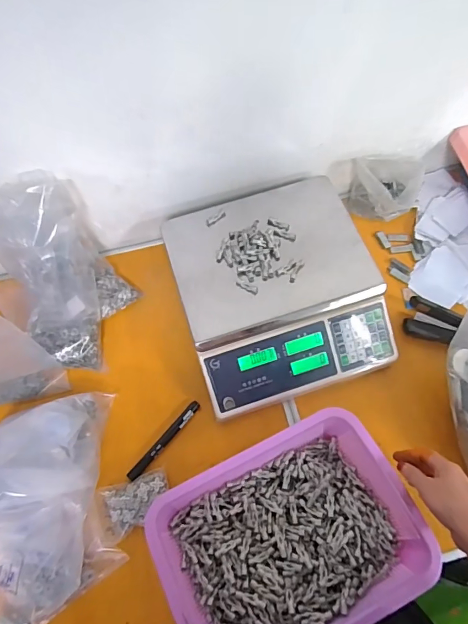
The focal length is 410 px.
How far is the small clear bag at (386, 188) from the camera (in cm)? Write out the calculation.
Edge pixels: (349, 187), (421, 187)
Real size parallel to the image plane: about 12.3 cm
Size in pixels = 421 - 349 = 72 px
Distance from the camera = focal length * real size / size in pixels = 410 * 12.3 / 72 = 70.0 cm
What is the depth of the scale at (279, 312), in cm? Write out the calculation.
Edge pixels: (229, 201), (291, 413)
Real size parallel to the image plane: about 34.2 cm
Size in pixels = sqrt((291 - 229)^2 + (413 - 201)^2) = 221 px
Distance from the camera = focal length * real size / size in pixels = 410 * 34.2 / 221 = 63.4 cm
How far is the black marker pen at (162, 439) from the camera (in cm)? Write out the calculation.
Edge pixels: (198, 403), (128, 480)
Real size parallel to the image plane: about 15.4 cm
Size in pixels = sqrt((198 - 128)^2 + (480 - 403)^2) = 104 px
Distance from the camera = focal length * real size / size in pixels = 410 * 15.4 / 104 = 60.7 cm
